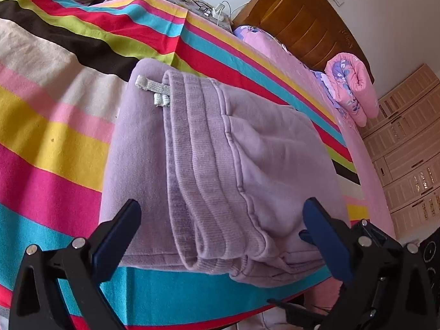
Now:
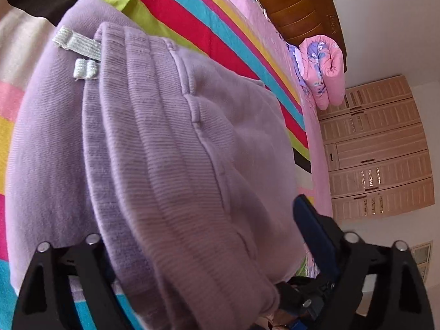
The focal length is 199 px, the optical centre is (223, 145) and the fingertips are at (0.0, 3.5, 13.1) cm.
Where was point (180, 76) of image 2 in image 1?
[220, 102]
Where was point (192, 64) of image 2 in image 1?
[229, 94]
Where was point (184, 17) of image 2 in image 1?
[216, 66]
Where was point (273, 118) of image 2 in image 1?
[305, 130]
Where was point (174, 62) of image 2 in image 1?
[216, 93]
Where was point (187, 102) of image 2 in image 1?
[222, 120]
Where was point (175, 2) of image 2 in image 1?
[205, 55]
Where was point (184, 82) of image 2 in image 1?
[222, 106]
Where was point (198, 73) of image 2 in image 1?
[233, 100]
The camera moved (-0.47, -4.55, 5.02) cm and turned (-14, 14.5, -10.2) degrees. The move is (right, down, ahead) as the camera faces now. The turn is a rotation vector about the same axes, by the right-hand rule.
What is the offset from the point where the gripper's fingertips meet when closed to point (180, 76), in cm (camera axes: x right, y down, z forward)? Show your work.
Match in image 1: (220, 102)
Lens distortion: too large to triangulate
Estimated depth ≈ 12.1 cm
Right of the camera ≈ -2.8 cm
Down from the camera ≈ -4.4 cm
From the fingertips = (right, down, depth) − fingertips = (-2.8, -4.4, 12.1) − (0.0, 3.5, 13.1) = (-2.8, -7.9, -1.0) cm
Would the fingertips close on that exact spot? no
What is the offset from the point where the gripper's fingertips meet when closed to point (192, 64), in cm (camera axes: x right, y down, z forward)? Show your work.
Match in image 1: (229, 94)
Lens distortion: too large to triangulate
Estimated depth ≈ 13.6 cm
Right of the camera ≈ -2.2 cm
Down from the camera ≈ -5.9 cm
From the fingertips = (right, down, depth) − fingertips = (-2.2, -5.9, 13.6) − (0.0, 3.5, 13.1) = (-2.2, -9.4, 0.5) cm
Would the fingertips close on that exact spot? no
